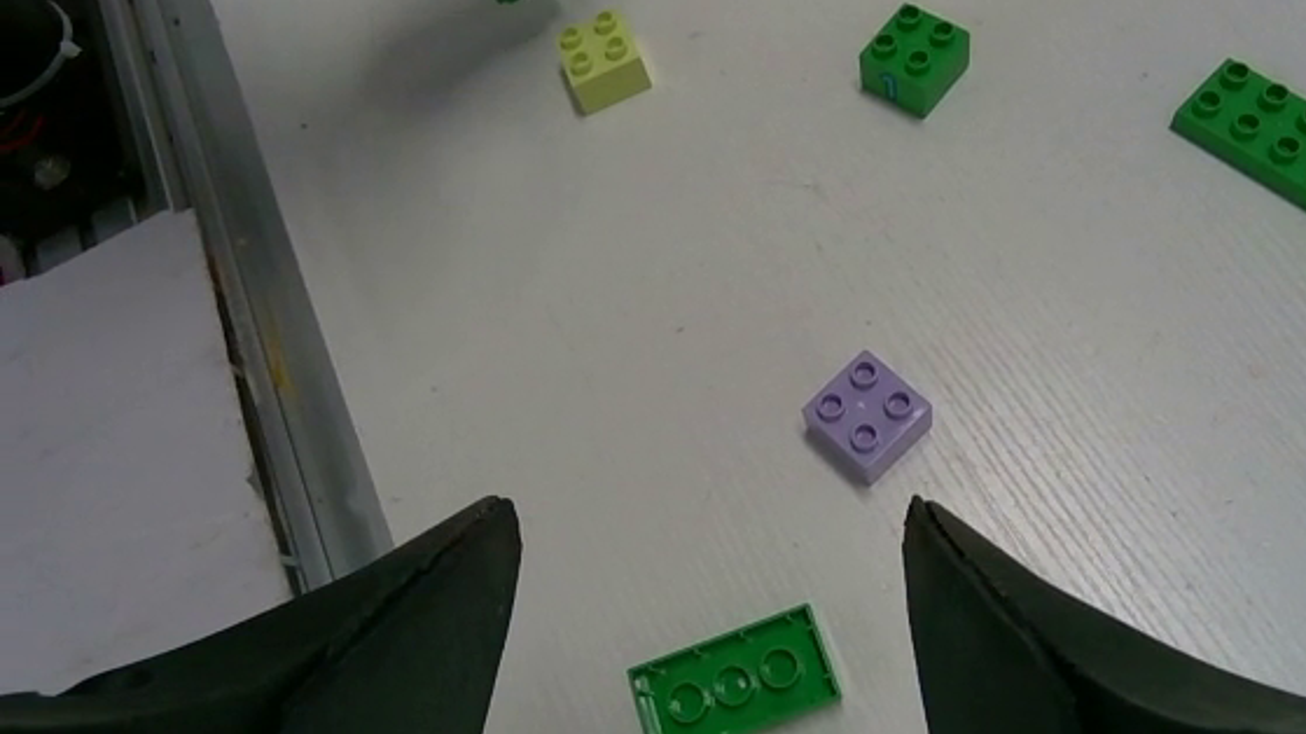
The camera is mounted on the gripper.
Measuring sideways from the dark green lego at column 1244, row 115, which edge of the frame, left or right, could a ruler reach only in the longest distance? left
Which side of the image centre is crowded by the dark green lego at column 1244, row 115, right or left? right
